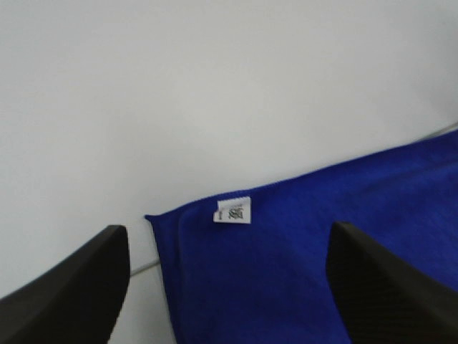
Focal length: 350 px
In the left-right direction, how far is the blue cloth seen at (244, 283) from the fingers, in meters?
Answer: Approximately 0.014 m to the right.
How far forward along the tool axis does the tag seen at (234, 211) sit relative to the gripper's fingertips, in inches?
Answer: 5.9 in more.
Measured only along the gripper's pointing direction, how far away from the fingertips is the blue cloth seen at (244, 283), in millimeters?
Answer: 105 mm.
